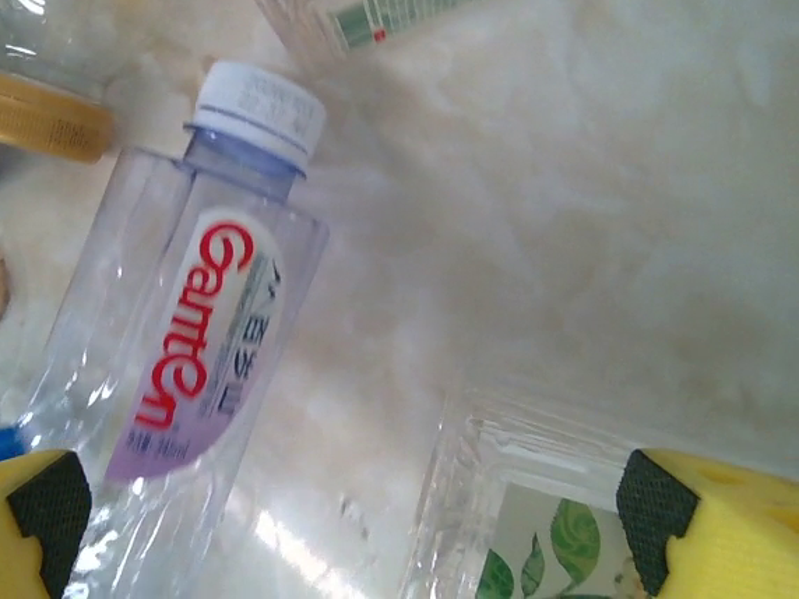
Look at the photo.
**Question:** What is the two-direction offset between the gripper axis and the gold cap?
**Answer:** Left: 9.0 centimeters, then up: 4.6 centimeters.

**Question:** Does the leaf label sit on the left-hand side of the gripper in this picture? Answer yes or no.
**Answer:** No.

**Question:** How far to go forward till I'm level with the gold cap?
**Answer:** ~8.8 centimeters.

**Question:** How far should the end effector advance along its axis to be level with the leaf label?
**Answer:** ~3.5 centimeters.

